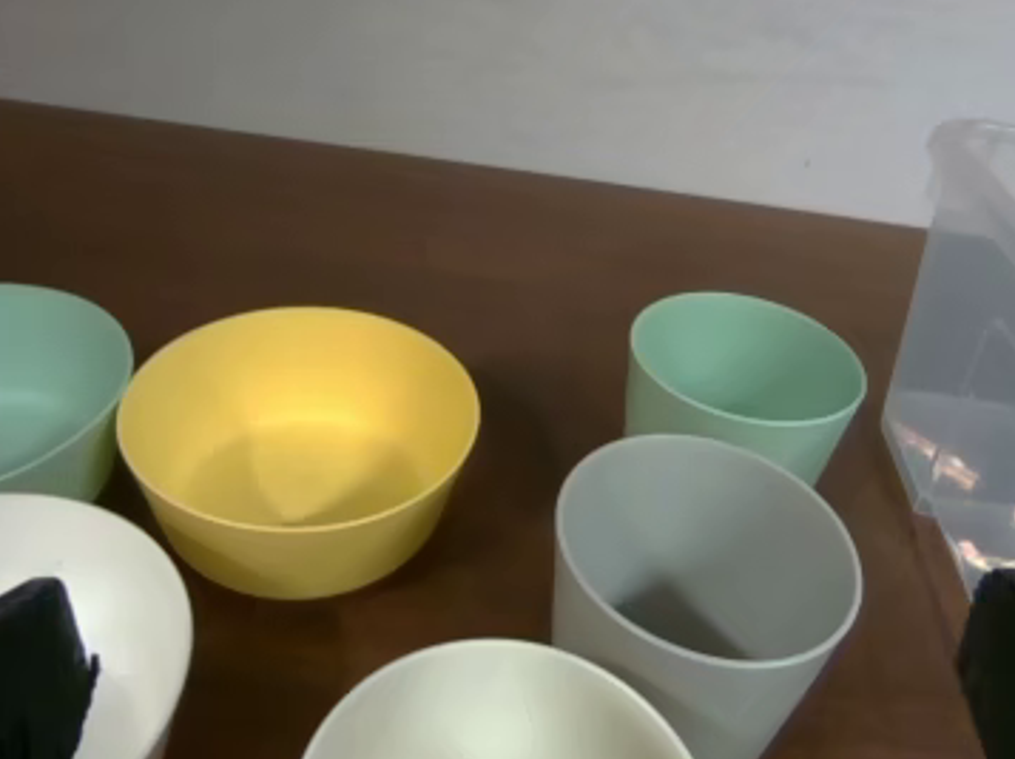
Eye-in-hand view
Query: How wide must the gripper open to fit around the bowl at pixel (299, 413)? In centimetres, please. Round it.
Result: 12 centimeters
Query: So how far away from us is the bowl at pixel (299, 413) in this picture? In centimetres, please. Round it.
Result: 37 centimeters
